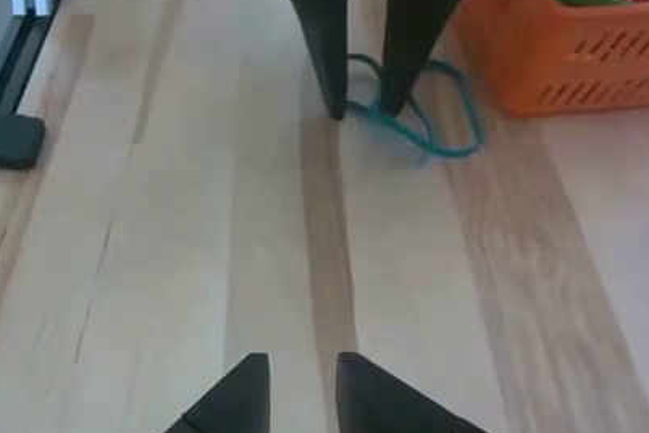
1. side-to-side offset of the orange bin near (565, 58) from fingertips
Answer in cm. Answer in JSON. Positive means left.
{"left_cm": -11.0}
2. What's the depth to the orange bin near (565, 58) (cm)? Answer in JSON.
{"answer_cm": 20.2}
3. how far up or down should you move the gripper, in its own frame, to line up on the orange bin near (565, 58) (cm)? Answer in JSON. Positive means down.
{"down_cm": -6.7}
